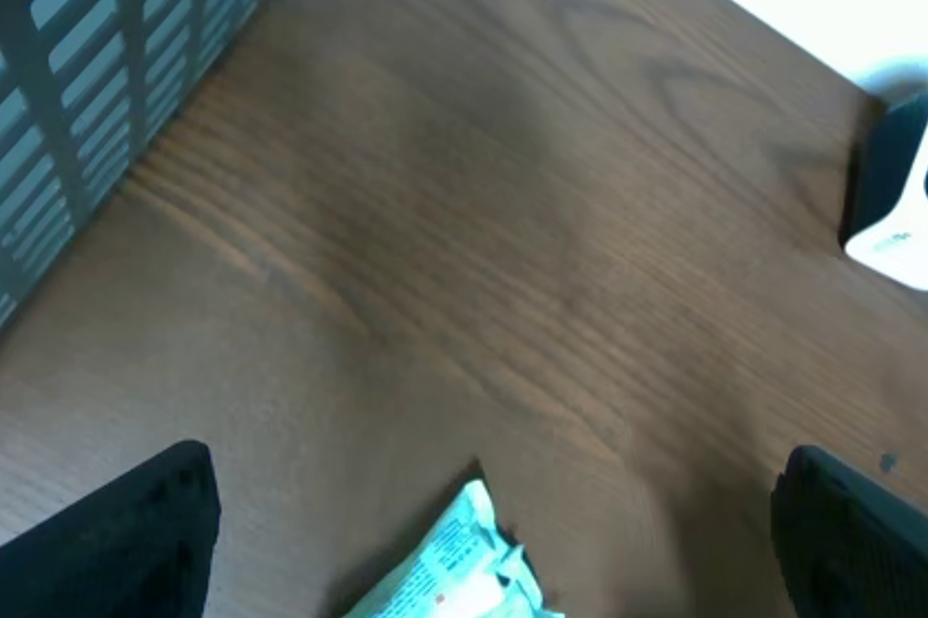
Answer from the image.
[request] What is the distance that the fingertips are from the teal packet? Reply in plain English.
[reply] Measured from the fingertips, the teal packet is 268 millimeters away.
